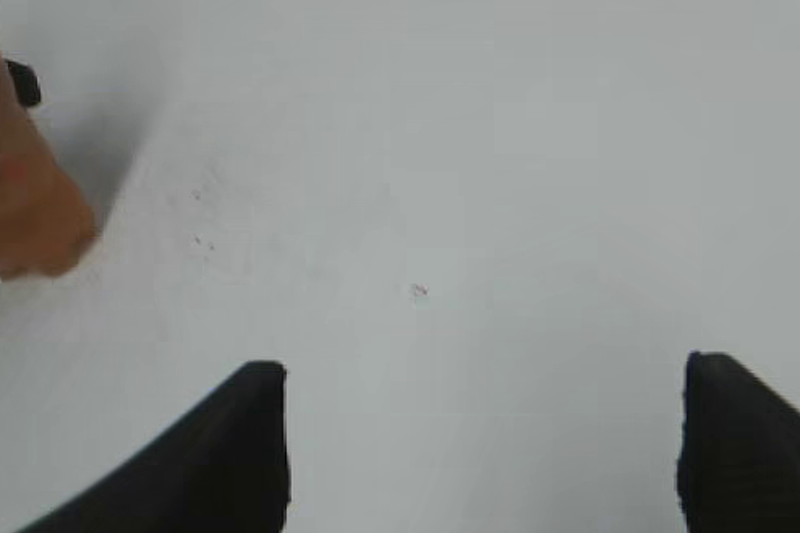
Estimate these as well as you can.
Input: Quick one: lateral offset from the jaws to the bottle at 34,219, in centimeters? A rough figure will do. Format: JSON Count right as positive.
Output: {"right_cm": -23}
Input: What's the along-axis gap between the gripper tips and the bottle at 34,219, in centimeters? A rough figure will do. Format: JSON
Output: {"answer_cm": 29}
